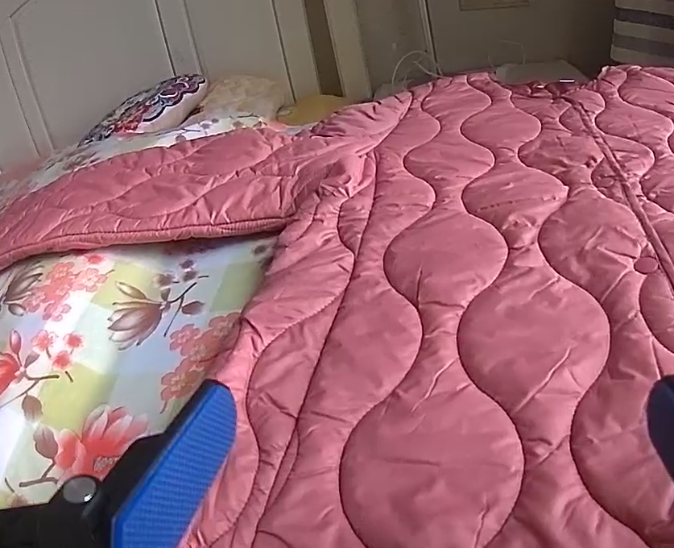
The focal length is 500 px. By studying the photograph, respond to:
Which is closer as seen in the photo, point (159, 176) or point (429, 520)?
point (429, 520)

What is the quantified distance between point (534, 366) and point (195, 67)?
1.347 meters

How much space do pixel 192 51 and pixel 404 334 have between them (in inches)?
50.62

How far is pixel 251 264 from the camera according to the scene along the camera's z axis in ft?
1.323

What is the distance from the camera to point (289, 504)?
198 mm

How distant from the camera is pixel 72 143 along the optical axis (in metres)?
1.491

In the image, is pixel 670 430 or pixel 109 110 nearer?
pixel 670 430

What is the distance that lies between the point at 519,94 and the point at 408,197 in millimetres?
235

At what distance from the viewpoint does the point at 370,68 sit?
1.246m

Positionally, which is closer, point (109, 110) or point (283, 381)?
point (283, 381)

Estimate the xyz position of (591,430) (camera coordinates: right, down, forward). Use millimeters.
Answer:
(101, 66, 176)

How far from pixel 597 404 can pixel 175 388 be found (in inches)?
9.81

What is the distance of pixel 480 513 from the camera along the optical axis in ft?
0.553

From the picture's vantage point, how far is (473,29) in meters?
1.142

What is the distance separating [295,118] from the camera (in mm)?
1162

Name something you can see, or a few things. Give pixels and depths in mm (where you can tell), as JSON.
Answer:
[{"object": "pink quilted jacket", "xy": [525, 295], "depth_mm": 251}, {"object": "floral bedsheet", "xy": [2, 343]}]

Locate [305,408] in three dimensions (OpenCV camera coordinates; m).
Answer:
(-0.017, 0.066, 0.238)

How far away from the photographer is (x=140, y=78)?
4.364ft
